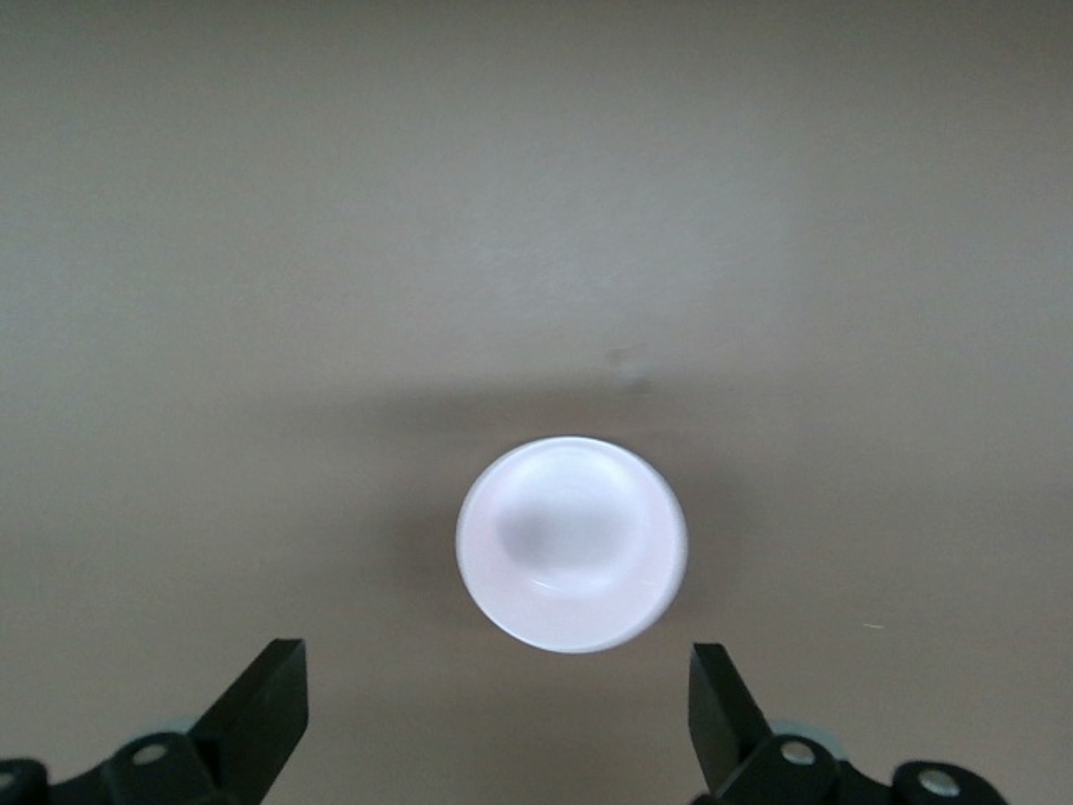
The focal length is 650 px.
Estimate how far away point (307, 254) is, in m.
0.37
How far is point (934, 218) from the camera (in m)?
0.36
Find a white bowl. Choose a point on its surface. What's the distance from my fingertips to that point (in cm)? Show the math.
Where the fingertips would meet: pixel (500, 655), depth ~ 16.4 cm
White bowl: pixel (572, 527), depth ~ 39.2 cm
Ahead = object depth - fingertip depth = 39.2 - 16.4 = 22.8 cm
Right of the fingertips ~ 2.9 cm
Down from the fingertips ~ 0.9 cm
Total distance = sqrt(ahead**2 + right**2 + down**2) = sqrt(22.8**2 + 2.9**2 + 0.9**2) = 23.0 cm
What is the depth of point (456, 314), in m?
0.38
